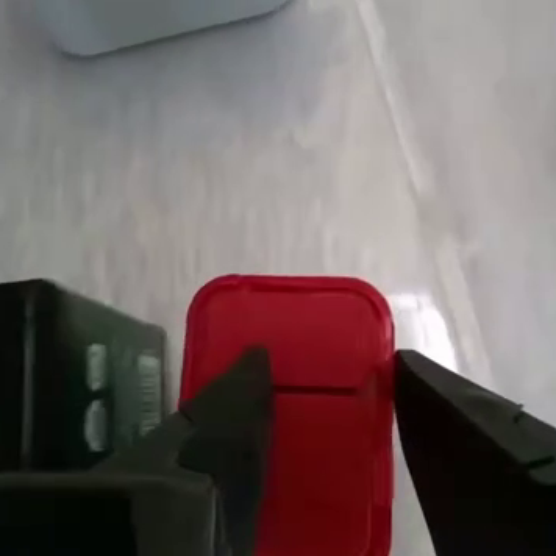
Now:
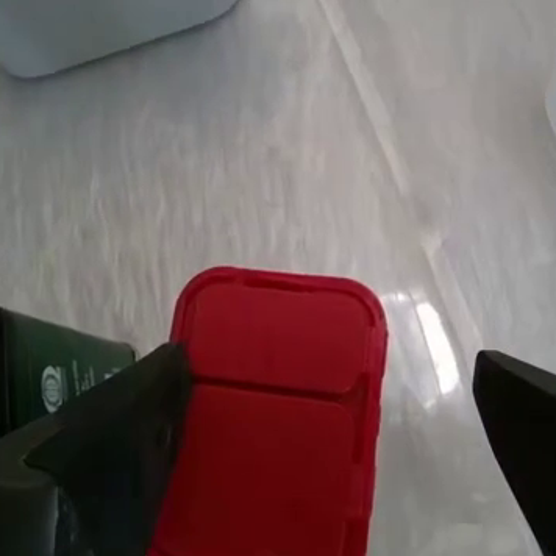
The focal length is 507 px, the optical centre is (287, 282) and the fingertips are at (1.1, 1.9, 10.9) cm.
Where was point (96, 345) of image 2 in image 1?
[134, 326]
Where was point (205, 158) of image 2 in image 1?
[245, 151]
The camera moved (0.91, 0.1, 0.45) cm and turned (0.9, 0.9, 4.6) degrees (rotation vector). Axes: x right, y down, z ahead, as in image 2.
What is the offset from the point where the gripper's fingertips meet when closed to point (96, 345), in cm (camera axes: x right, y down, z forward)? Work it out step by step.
Same point in image 1: (134, 326)
Lens distortion: small
Without the rotation = (134, 326) rotated by (-0.9, -0.9, -4.6) degrees = (129, 347)
Shift in x = 129 - 96 = 33 px
Pixels from centre = 129 - 287 = -158 px
Depth = (focal length * move right - pixels from centre * move ahead) / shift = (507 * 0.91 - (-158) * 0.45) / 33 = (461.37 - (-71.1)) / 33 = 532.47 / 33 = 16.1 cm
Right of the camera = (x - centre x) * depth / focal length = (96 - 287) * 16.1 / 507 = -6.1 cm
Down from the camera = (y - centre y) * depth / focal length = (345 - 282) * 16.1 / 507 = 2.0 cm
Offset = (right, down, depth) - fingertips = (-6.1, 2.0, 16.1) - (1.1, 1.9, 10.9) = (-7.2, 0.1, 5.2) cm
Is that point where the fingertips would close? no
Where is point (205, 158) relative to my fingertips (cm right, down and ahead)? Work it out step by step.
Same point in image 1: (245, 151)
Lens distortion: small
Without the rotation = (245, 151) rotated by (-0.9, -0.9, -4.6) degrees = (227, 163)
Shift in x = 227 - 205 = 22 px
Pixels from centre = 227 - 287 = -60 px
Depth = (focal length * move right - pixels from centre * move ahead) / shift = (507 * 0.91 - (-60) * 0.45) / 22 = (461.37 - (-27)) / 22 = 488.37 / 22 = 22.2 cm
Right of the camera = (x - centre x) * depth / focal length = (205 - 287) * 22.2 / 507 = -3.6 cm
Down from the camera = (y - centre y) * depth / focal length = (158 - 282) * 22.2 / 507 = -5.4 cm
Offset = (right, down, depth) - fingertips = (-3.6, -5.4, 22.2) - (1.1, 1.9, 10.9) = (-4.7, -7.3, 11.3) cm
Is that point where the fingertips would close? no
